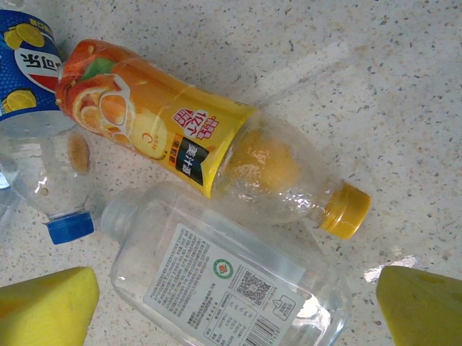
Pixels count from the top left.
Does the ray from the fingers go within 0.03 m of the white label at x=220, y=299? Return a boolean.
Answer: false
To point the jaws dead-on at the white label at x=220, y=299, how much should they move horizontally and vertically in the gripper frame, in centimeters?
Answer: Go 0.8 cm to the left and 6.7 cm down.
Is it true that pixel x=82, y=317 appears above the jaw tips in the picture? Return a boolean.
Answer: False.
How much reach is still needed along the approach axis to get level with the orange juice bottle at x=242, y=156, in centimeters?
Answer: 7.1 cm more.
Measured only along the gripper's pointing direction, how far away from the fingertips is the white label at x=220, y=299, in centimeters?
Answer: 4.9 cm ahead.
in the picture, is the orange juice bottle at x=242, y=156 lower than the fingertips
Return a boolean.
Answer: False.
